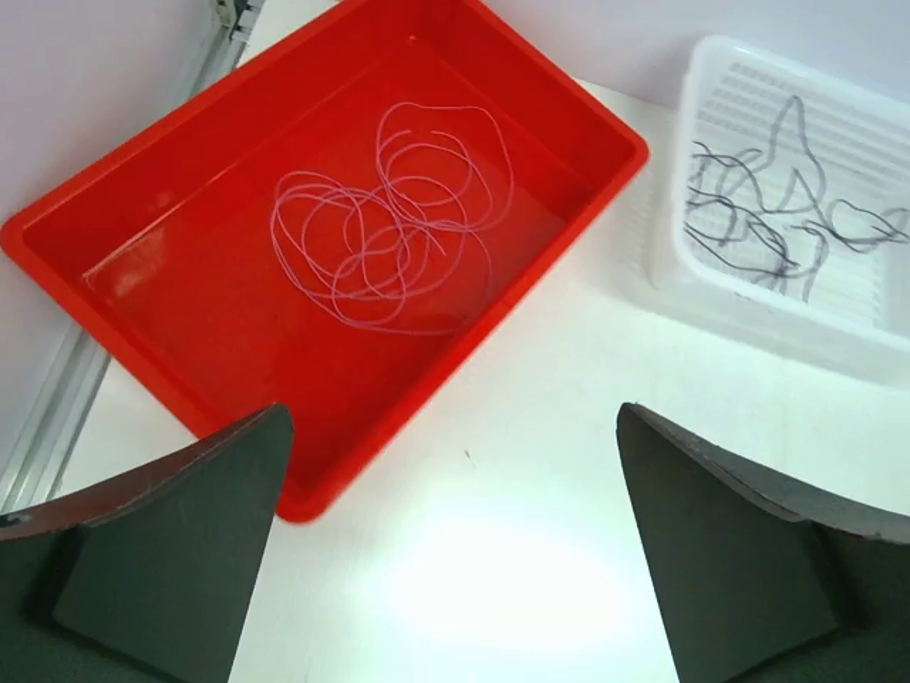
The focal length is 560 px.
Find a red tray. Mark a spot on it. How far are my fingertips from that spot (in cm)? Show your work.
Where the fingertips would meet: at (452, 414), depth ~ 14.9 cm
Red tray: at (150, 245), depth ~ 46.1 cm
Forward = object depth - fingertip depth = 46.1 - 14.9 = 31.2 cm
Right of the fingertips ~ -25.6 cm
Down from the fingertips ~ -10.4 cm
Distance = sqrt(forward**2 + right**2 + down**2) = sqrt(31.2**2 + (-25.6)**2 + (-10.4)**2) = 41.7 cm
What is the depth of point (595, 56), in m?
0.583
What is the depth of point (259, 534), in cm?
12.6
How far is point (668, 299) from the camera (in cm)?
55.1
